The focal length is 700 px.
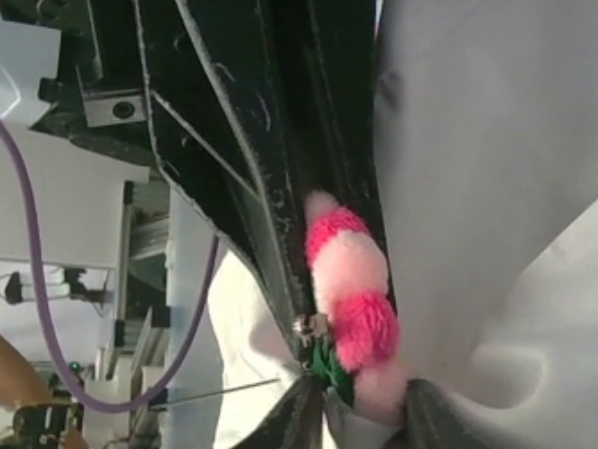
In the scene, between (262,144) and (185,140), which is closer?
(262,144)

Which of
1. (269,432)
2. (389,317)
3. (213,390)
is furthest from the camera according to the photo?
(213,390)

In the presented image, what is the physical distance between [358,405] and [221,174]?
0.08 m

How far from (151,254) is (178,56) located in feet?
8.18

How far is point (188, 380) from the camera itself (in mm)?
720

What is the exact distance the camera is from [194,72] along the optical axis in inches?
7.05

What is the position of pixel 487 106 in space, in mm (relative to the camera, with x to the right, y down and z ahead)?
(53, -33, 195)

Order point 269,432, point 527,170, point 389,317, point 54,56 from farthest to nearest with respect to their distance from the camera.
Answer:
point 54,56, point 527,170, point 389,317, point 269,432

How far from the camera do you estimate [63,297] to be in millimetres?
3293

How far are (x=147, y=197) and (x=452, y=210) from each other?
2.46 metres

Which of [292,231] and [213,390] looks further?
[213,390]

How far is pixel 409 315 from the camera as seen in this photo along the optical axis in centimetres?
17.8

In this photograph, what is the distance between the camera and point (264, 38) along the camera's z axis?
150mm

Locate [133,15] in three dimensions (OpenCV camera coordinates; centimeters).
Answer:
(-4.3, -5.5, 19.7)

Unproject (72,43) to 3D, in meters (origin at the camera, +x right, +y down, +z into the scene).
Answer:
(-0.125, -0.100, 0.417)

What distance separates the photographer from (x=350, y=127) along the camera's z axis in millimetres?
156

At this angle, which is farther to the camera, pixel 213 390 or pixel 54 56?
pixel 213 390

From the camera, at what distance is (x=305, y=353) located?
0.15 meters

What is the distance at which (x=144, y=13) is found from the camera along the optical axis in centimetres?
16.8

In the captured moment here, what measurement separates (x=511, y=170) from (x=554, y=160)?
0.01 m

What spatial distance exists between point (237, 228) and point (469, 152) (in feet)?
0.22

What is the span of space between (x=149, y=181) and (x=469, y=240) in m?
2.46

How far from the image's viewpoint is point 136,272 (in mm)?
2669
